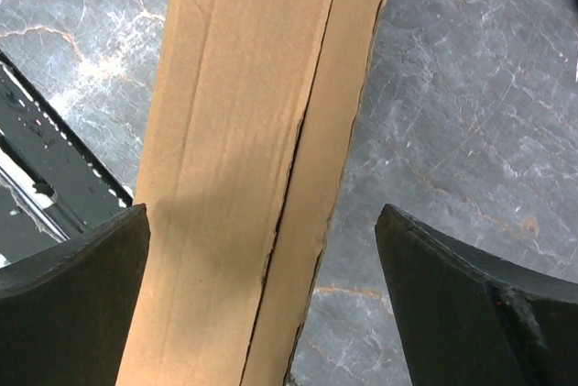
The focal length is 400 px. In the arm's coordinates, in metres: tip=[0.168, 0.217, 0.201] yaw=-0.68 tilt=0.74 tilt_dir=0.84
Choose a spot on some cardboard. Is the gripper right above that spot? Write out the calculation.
Cardboard: pixel (275, 7)
Going straight down, the gripper lands at: (262, 210)
Gap right in the picture ≈ 0.005 m
Gap up in the picture ≈ 0.073 m
Picture right, in the arm's axes = (cos(yaw), sin(yaw)) = (cos(-0.68), sin(-0.68)) = (0.778, -0.629)
Picture up, in the arm's axes = (-sin(yaw), cos(yaw)) = (0.629, 0.778)
Move = gap right × picture right + gap up × picture up = 0.005 × (0.778, -0.629) + 0.073 × (0.629, 0.778) = (0.050, 0.054) m
Goal = tip + move = (0.168, 0.217) + (0.050, 0.054) = (0.218, 0.271) m
Length of the move = √(0.050² + 0.054²) = 0.074 m
Lined up (within 0.02 m)? 0.074 ≥ 0.02, so no
